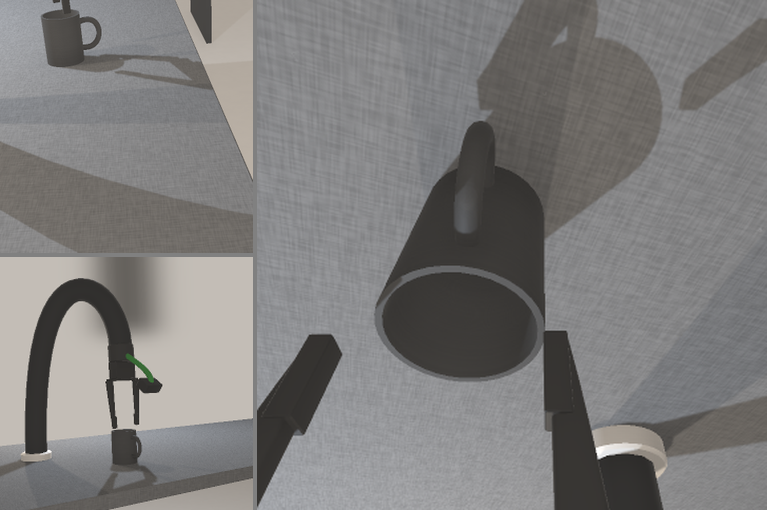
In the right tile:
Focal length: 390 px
Order the point at (604, 124) and the point at (679, 242) by distance to the camera: which is closest? Answer in a sentence. That would be the point at (604, 124).
Of the point at (298, 227) and the point at (713, 141), which has the smaller depth? Answer in a sentence. The point at (713, 141) is the nearer one.
The mug near (461, 305) is how far from the camera? Use millimeters. Tell me briefly. Close to 213 mm.
distance camera the point at (329, 135)
Use millimeters. Tell me briefly. Estimated at 205 mm.
Estimate, in the real 3D scene, the distance from the mug near (461, 305) to the point at (713, 141). Use millimeters. Tell me briefly. About 156 mm apart.
How far from the point at (604, 124) is the point at (679, 242)? Use millimeters. Tell me briefly. About 89 mm apart.
